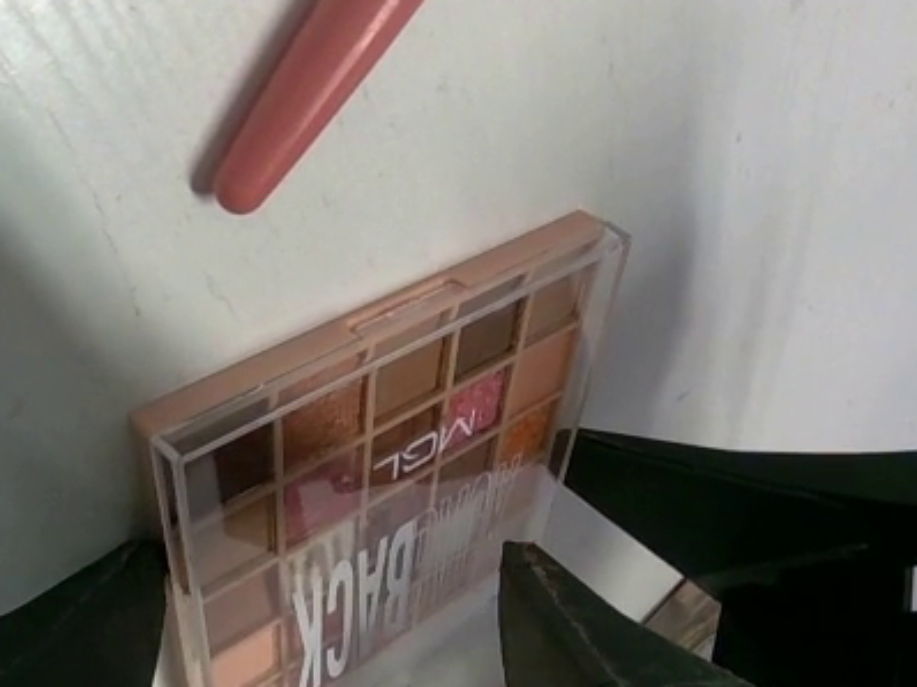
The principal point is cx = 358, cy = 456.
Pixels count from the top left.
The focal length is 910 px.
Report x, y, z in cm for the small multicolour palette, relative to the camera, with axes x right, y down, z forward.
(-0.2, 0.4, 16.2)

